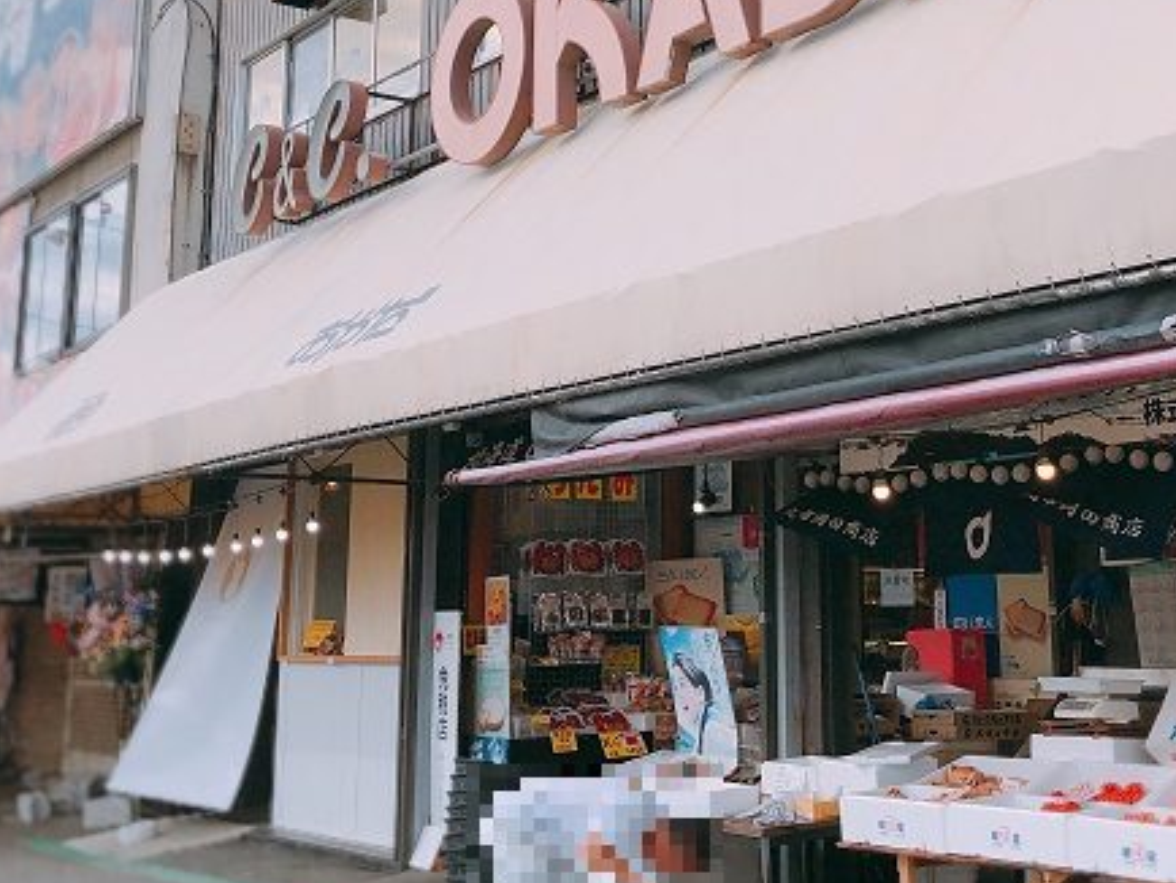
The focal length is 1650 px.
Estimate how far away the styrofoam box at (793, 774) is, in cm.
888.3
